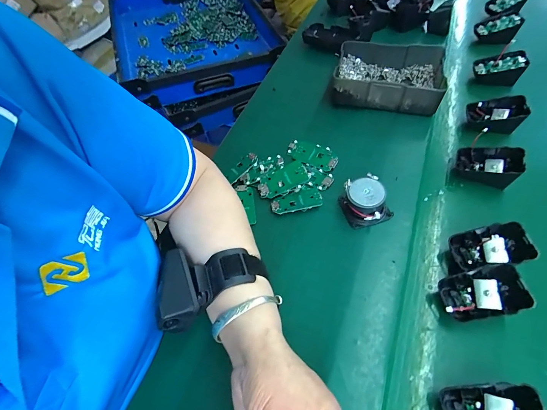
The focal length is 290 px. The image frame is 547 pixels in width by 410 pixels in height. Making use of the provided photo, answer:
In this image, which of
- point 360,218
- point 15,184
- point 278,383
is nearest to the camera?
point 15,184

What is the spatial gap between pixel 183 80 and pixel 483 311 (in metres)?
0.768

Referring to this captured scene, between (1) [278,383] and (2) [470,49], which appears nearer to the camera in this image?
(1) [278,383]

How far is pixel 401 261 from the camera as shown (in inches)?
12.49

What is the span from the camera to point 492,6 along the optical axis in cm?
56.5

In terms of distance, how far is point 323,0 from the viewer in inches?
25.93

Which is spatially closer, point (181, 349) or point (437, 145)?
point (181, 349)

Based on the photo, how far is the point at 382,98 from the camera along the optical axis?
1.446 ft

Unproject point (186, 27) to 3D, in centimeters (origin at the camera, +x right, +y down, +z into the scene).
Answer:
(-29.7, -61.1, 101.3)

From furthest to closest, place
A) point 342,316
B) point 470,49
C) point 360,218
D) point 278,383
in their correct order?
point 470,49 > point 360,218 > point 342,316 > point 278,383

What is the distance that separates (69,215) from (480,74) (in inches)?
23.05

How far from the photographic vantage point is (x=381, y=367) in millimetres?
263

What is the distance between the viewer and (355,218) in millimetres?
349

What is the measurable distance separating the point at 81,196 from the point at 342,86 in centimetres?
37.4

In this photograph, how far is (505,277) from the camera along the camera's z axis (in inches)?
10.66

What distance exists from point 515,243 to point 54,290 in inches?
15.89

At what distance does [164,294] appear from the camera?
0.237 metres

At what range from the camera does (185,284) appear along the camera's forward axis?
0.820ft

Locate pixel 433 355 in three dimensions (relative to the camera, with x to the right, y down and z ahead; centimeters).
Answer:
(15.3, 14.3, 27.1)

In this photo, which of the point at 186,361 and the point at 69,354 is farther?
the point at 186,361

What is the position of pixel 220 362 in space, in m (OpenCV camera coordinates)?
(-0.053, 0.160, 0.293)

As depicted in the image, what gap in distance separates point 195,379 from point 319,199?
241mm

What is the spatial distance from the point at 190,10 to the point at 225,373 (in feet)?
3.934
